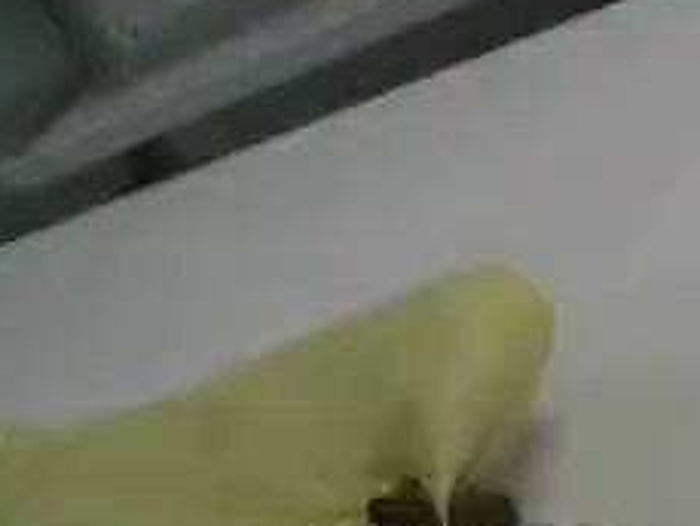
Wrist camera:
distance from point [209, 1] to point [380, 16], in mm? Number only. 497
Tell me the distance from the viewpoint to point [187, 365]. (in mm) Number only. 423
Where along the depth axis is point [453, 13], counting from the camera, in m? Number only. 1.347
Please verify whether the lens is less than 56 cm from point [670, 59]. Yes.
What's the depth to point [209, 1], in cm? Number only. 146.9
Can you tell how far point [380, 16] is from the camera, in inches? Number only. 41.1
